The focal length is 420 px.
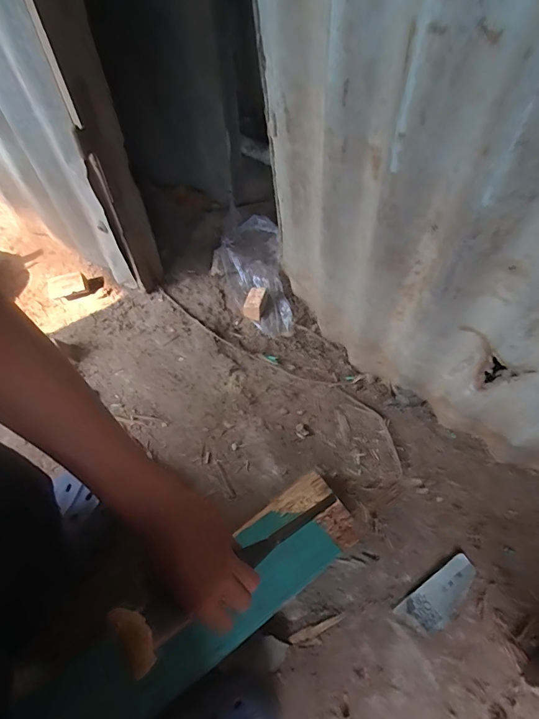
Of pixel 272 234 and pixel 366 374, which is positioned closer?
pixel 366 374

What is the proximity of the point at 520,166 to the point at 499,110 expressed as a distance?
0.037 metres

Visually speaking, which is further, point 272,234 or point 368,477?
point 272,234

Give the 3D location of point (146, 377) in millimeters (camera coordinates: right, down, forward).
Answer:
(-186, 27, 632)

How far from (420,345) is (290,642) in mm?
375

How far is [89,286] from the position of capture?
70.4 cm

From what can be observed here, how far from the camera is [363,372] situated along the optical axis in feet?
2.104

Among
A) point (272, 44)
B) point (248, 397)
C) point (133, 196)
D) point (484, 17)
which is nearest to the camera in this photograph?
point (484, 17)

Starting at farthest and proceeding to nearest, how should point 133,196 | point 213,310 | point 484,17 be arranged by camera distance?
1. point 213,310
2. point 133,196
3. point 484,17

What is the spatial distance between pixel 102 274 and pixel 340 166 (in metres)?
0.484

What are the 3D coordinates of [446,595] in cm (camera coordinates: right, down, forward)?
(20.8, 27.8, 49.4)

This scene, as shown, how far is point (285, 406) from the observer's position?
2.020ft

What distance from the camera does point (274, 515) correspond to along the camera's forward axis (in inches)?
19.63

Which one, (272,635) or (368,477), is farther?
(368,477)

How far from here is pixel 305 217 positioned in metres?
0.530

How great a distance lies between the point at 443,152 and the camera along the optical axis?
315 millimetres

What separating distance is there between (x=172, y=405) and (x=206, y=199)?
0.385 metres

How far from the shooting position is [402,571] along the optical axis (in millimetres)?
511

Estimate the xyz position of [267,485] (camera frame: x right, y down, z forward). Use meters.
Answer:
(-0.003, 0.170, 0.563)

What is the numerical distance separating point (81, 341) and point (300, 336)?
1.149ft

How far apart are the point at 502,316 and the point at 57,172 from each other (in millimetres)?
537

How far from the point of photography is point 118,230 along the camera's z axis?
1.848 feet

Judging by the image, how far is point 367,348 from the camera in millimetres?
591
